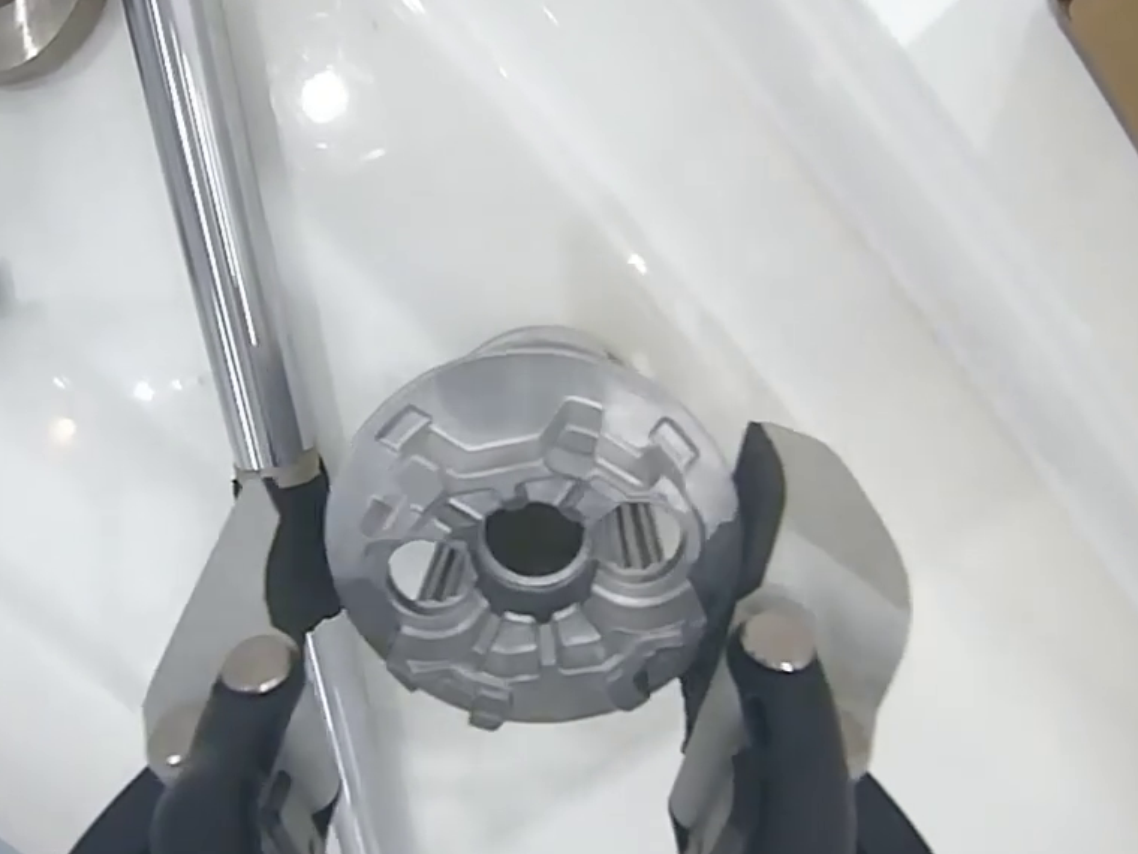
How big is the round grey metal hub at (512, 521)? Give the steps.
True size ≈ 5.9 cm
Opposite edges: (367, 421), (695, 647)
Size in pixels = √((695 - 367)² + (647 - 421)²) = 398 px
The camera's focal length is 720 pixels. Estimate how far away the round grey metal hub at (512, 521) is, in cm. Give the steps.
Distance from the camera = focal length · true size / size in pixels = 720 · 5.9 / 398 = 10.7 cm
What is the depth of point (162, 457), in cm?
17.7
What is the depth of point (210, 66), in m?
0.137
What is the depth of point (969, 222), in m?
0.146
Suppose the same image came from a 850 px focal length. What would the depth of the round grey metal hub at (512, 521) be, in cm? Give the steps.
Distance from the camera = focal length · true size / size in pixels = 850 · 5.9 / 398 = 12.6 cm
